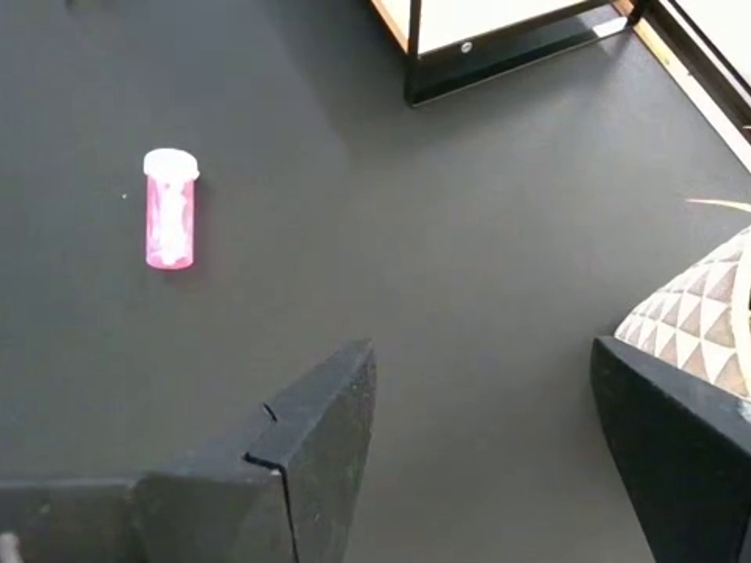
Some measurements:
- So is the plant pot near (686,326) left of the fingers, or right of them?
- Right
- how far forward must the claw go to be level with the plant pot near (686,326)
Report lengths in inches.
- About 3.4 inches
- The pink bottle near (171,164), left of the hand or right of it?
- Left
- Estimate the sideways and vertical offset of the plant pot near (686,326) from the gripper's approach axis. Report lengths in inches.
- Right: 3.3 inches, down: 1.3 inches
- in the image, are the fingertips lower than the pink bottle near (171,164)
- Yes
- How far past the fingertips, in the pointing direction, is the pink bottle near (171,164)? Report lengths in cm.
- About 18.8 centimeters
